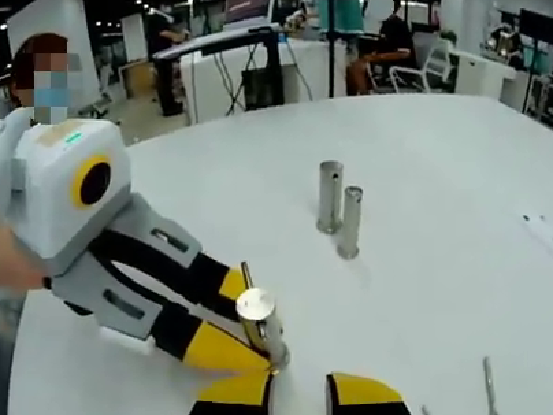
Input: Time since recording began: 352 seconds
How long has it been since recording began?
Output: It has been 352 seconds since recording began.
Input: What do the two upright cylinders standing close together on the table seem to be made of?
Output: They seem to be made of shiny metal.
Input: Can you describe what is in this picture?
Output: A white and grey hand-held gripper with black and yellow fingers is at a shiny metal cylinder on a white table, with more metal pieces nearby and a busy workspace behind.
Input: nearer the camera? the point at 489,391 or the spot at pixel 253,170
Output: The point at 489,391
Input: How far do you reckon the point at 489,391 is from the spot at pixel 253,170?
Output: 13.5 in
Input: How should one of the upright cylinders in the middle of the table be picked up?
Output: Grip it firmly around its sides and lift it straight up so it doesn't knock over the one beside it.
